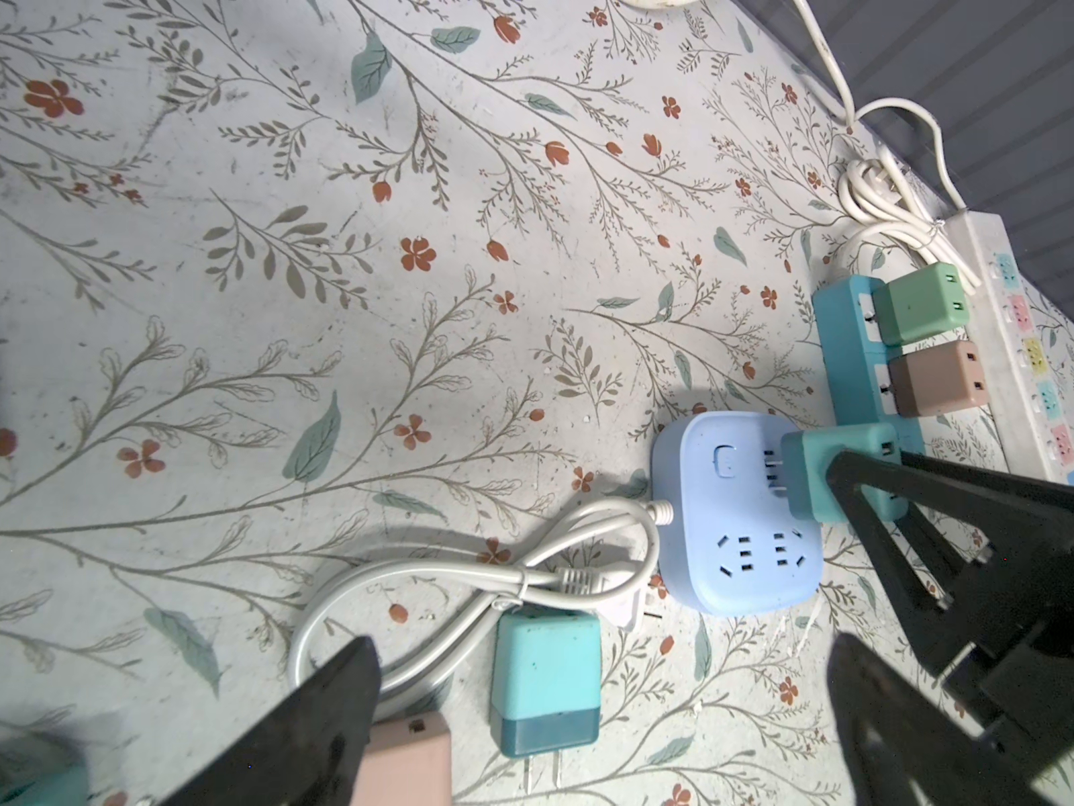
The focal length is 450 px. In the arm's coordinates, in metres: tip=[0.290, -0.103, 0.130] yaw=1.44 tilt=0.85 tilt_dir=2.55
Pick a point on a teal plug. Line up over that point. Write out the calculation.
Teal plug: at (809, 449)
Going straight down, the gripper lands at: (474, 603)
Offset right in the picture ≈ 0.138 m
Offset up in the picture ≈ 0.062 m
Picture right, in the arm's axes = (cos(yaw), sin(yaw)) = (cos(1.44), sin(1.44)) = (0.130, 0.991)
Picture up, in the arm's axes = (-sin(yaw), cos(yaw)) = (-0.991, 0.130)
Move = offset right × picture right + offset up × picture up = 0.138 × (0.130, 0.991) + 0.062 × (-0.991, 0.130) = (-0.044, 0.145) m
New position = tip + move = (0.290, -0.103) + (-0.044, 0.145) = (0.246, 0.042) m
Length of the move = √((-0.044)² + 0.145²) = 0.152 m
Already lined up (within 0.02 m)? 0.152 ≥ 0.02, so no
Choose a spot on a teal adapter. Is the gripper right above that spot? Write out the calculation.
Teal adapter: at (545, 695)
Going straight down, the gripper lands at: (474, 603)
Offset right in the picture ≈ 0.026 m
Offset up in the picture ≈ -0.032 m
Picture right, in the arm's axes = (cos(yaw), sin(yaw)) = (cos(1.44), sin(1.44)) = (0.130, 0.991)
Picture up, in the arm's axes = (-sin(yaw), cos(yaw)) = (-0.991, 0.130)
Move = offset right × picture right + offset up × picture up = 0.026 × (0.130, 0.991) + (-0.032) × (-0.991, 0.130) = (0.035, 0.022) m
New position = tip + move = (0.290, -0.103) + (0.035, 0.022) = (0.325, -0.081) m
Length of the move = √(0.035² + 0.022²) = 0.041 m
Lined up (within 0.02 m)? 0.041 ≥ 0.02, so no
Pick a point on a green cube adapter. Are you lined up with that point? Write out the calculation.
Green cube adapter: at (921, 306)
Going straight down, the gripper lands at: (474, 603)
Offset right in the picture ≈ 0.270 m
Offset up in the picture ≈ 0.163 m
Picture right, in the arm's axes = (cos(yaw), sin(yaw)) = (cos(1.44), sin(1.44)) = (0.130, 0.991)
Picture up, in the arm's axes = (-sin(yaw), cos(yaw)) = (-0.991, 0.130)
Move = offset right × picture right + offset up × picture up = 0.270 × (0.130, 0.991) + 0.163 × (-0.991, 0.130) = (-0.126, 0.289) m
New position = tip + move = (0.290, -0.103) + (-0.126, 0.289) = (0.164, 0.186) m
Length of the move = √((-0.126)² + 0.289²) = 0.315 m
Lined up (within 0.02 m)? 0.315 ≥ 0.02, so no
